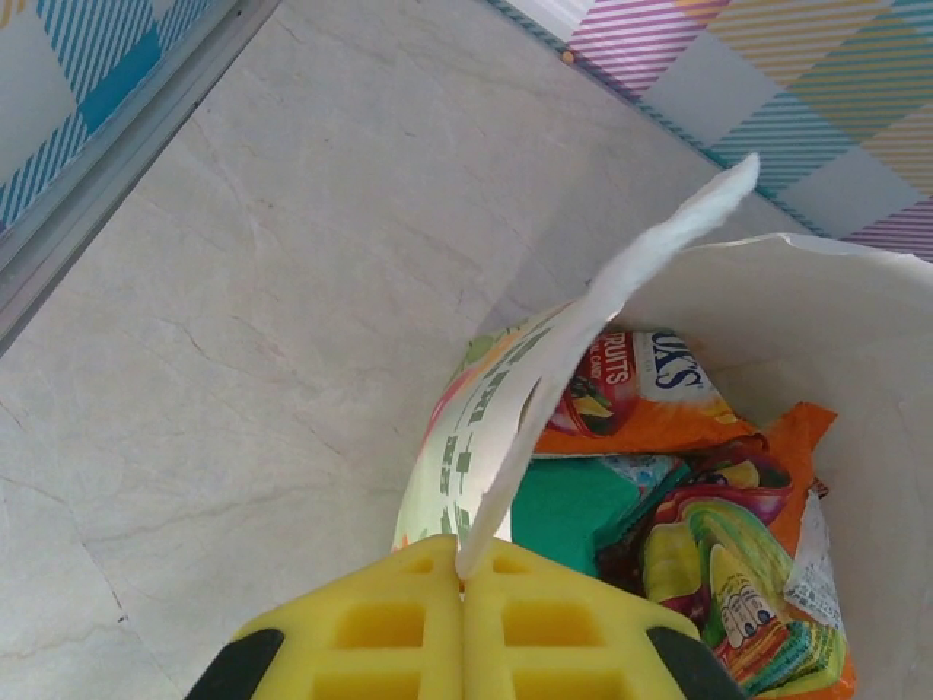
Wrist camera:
**Question:** Tap the red-yellow packet at 729,576 on its left side, camera view. Does the red-yellow packet at 729,576 end up farther or closer, relative to the teal-green packet at 580,503?
**Answer:** farther

**Question:** With a gradient filter shading the upper part of the frame, which of the orange-red packet at 649,391 or the red-yellow packet at 729,576 receives heavier shading?
**Answer:** the orange-red packet

**Question:** Would nudging the camera rightward bring the red-yellow packet at 729,576 closer to the middle of the view?
**Answer:** yes

**Question:** Within the frame, could more equal-width items be lined up side by side to the left of the orange-red packet at 649,391 than to its right?
**Answer:** yes

